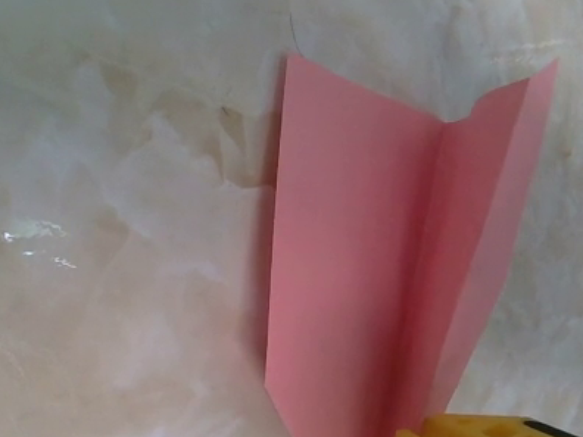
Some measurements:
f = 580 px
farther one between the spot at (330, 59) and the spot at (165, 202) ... The spot at (330, 59)
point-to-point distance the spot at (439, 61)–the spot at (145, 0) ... 13.2 cm
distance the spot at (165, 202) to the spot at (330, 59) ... 7.6 cm
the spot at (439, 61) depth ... 23.9 cm
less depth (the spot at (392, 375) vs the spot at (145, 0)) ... The spot at (145, 0)
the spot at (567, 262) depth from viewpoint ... 35.8 cm
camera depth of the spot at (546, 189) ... 32.3 cm
